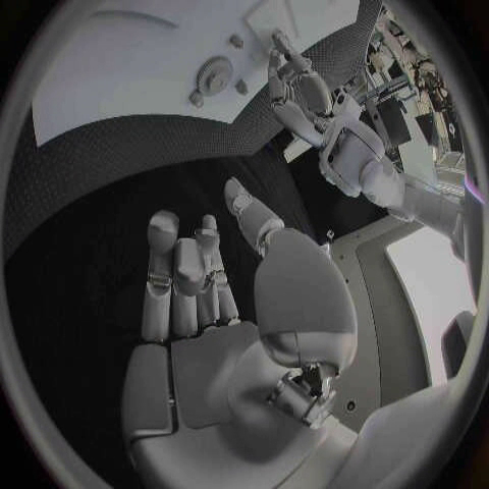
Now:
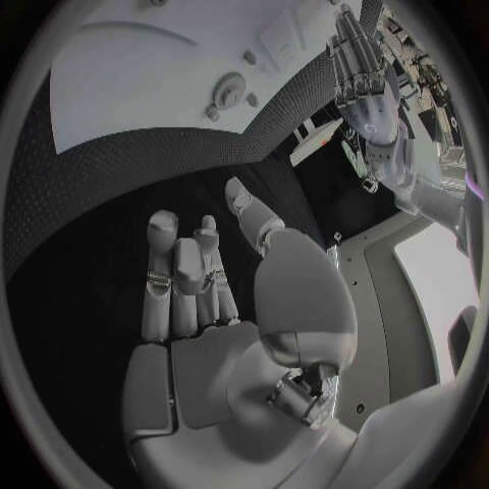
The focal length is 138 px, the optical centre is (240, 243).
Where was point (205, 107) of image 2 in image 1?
[188, 92]
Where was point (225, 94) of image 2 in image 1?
[210, 79]
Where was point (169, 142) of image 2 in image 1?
[152, 129]
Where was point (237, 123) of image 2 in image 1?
[226, 112]
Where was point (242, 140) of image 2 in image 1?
[233, 130]
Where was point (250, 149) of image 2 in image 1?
[241, 141]
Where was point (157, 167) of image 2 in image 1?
[140, 156]
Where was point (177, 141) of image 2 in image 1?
[161, 129]
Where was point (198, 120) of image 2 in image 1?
[181, 107]
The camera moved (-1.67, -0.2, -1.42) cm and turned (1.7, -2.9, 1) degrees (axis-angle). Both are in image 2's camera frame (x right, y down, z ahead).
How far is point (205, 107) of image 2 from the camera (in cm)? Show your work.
Same point in image 1: (188, 92)
Lens distortion: too large to triangulate
Estimated depth: about 18.3 cm
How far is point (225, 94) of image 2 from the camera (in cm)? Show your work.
Same point in image 1: (210, 79)
Lens distortion: too large to triangulate
Estimated depth: about 16.5 cm
